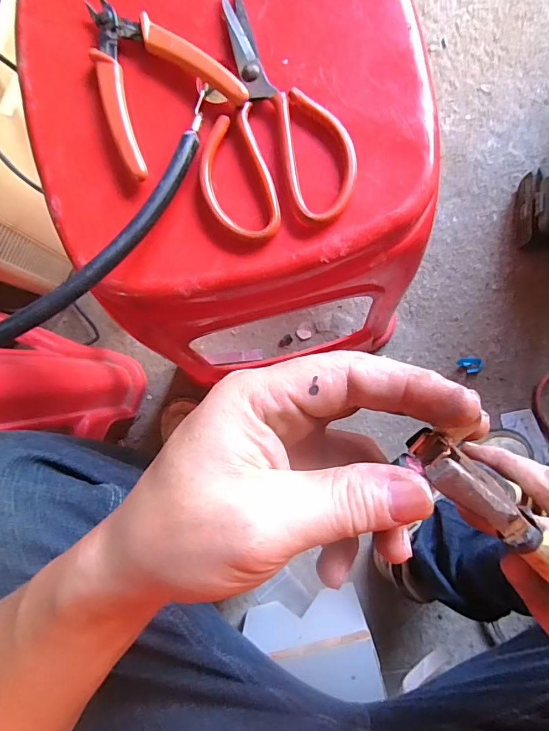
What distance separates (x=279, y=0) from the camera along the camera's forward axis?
288mm

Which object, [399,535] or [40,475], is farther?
[40,475]

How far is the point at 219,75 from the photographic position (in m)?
0.27

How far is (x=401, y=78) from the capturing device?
0.28 metres

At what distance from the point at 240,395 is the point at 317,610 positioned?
57.5cm

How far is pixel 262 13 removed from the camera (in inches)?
11.31

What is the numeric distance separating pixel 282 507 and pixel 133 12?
0.32 meters

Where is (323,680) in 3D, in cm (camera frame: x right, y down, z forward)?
(5.3, 33.9, 45.9)

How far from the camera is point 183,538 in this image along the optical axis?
14.2cm

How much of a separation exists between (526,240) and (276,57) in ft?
1.73

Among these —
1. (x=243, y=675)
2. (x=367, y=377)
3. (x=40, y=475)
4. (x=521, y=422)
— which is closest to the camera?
(x=367, y=377)

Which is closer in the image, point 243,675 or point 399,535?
point 399,535

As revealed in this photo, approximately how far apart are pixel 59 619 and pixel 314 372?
0.14 metres

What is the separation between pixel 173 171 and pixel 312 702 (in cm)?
40.9

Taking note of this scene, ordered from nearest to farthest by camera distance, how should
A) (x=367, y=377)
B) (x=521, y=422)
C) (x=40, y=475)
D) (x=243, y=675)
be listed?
(x=367, y=377) < (x=40, y=475) < (x=243, y=675) < (x=521, y=422)

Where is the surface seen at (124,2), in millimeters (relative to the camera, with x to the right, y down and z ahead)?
(-97, -234, 288)

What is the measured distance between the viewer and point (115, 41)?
285 mm

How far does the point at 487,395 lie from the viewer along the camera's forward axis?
671 mm

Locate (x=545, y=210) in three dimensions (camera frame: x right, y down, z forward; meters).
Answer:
(0.377, -0.214, 0.615)

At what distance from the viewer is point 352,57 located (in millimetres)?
283

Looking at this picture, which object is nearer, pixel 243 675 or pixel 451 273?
pixel 243 675

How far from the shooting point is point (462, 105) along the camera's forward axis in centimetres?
70.4

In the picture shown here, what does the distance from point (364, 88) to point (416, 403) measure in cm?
22.9
